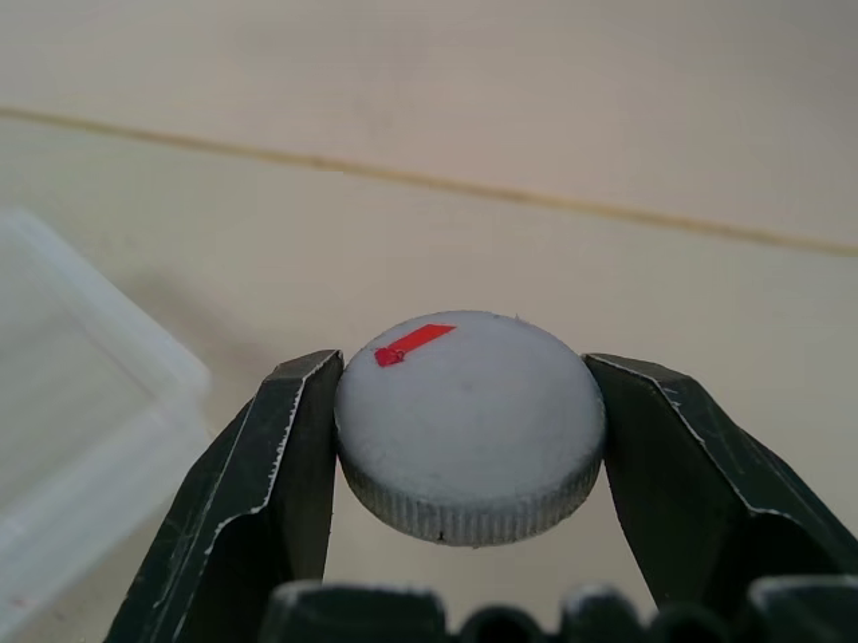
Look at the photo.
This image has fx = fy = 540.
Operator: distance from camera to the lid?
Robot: around 3 inches
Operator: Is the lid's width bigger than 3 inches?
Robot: nope
